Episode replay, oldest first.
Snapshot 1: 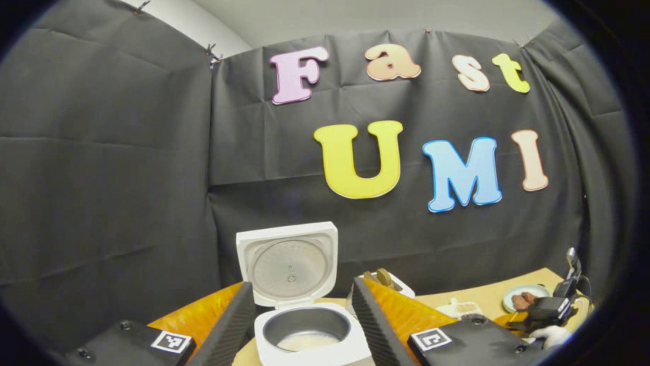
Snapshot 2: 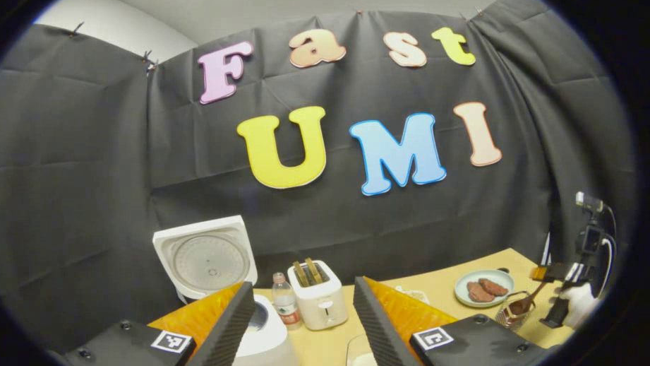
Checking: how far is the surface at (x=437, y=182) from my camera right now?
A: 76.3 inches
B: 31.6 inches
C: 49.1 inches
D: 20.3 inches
B: 31.6 inches

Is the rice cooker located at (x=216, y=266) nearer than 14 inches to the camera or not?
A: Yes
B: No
B: No

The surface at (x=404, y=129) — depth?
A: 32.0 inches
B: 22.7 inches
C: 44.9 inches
A: 32.0 inches

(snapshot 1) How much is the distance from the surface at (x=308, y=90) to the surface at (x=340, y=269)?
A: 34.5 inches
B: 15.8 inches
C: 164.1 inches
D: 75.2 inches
A: 34.5 inches

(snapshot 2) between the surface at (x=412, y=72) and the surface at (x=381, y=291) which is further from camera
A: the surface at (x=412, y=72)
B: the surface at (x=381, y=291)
A: the surface at (x=412, y=72)

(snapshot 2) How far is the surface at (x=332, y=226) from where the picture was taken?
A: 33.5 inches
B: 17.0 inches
A: 33.5 inches

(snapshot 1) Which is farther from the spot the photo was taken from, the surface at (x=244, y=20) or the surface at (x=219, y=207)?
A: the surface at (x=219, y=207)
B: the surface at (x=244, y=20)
B: the surface at (x=244, y=20)

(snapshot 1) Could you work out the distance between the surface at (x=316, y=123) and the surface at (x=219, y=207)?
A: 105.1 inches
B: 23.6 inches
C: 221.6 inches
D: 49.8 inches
B: 23.6 inches

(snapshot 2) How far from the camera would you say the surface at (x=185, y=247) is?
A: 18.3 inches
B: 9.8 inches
A: 18.3 inches

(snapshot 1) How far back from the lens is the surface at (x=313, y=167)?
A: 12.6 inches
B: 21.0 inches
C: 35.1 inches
C: 35.1 inches

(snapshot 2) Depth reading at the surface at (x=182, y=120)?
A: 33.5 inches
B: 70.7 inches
A: 33.5 inches

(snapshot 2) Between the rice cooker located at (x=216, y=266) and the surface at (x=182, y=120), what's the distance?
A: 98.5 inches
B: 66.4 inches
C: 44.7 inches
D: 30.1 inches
D: 30.1 inches

